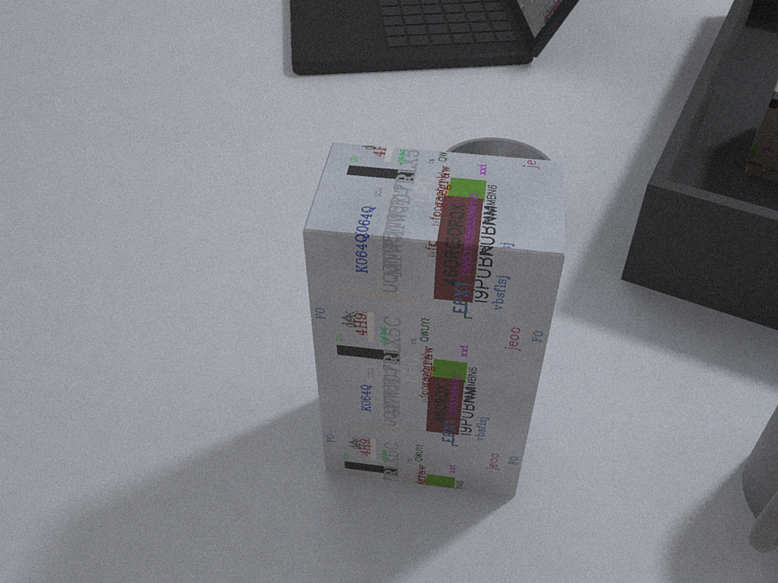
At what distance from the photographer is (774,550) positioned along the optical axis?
0.381 meters

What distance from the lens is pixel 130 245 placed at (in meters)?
0.533

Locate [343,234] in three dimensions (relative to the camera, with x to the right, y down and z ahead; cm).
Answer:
(-1.7, -2.1, 29.6)

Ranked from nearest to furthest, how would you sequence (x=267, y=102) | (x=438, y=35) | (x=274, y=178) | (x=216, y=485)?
(x=216, y=485)
(x=274, y=178)
(x=267, y=102)
(x=438, y=35)

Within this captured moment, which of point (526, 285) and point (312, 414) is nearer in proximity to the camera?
point (526, 285)

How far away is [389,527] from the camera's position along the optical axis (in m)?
0.390

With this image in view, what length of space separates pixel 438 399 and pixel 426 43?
429mm

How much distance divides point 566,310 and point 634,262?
52 mm

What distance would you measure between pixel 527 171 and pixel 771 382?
22.7 cm

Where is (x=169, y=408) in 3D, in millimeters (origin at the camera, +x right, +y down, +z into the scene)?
(-119, 63, 439)

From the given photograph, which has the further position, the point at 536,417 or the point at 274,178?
the point at 274,178

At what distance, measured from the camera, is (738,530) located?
1.276 ft

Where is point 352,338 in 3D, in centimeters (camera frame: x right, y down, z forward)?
(-1.5, 2.0, 33.6)

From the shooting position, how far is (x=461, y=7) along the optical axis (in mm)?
747

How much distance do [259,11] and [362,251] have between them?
21.28 inches

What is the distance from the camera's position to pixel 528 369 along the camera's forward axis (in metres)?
0.333

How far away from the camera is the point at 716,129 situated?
2.045ft

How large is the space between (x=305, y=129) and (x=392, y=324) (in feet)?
1.111

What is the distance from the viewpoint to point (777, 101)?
1.731ft

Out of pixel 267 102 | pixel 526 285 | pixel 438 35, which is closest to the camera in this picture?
pixel 526 285

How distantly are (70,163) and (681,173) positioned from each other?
44.3cm

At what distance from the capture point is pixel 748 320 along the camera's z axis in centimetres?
48.5
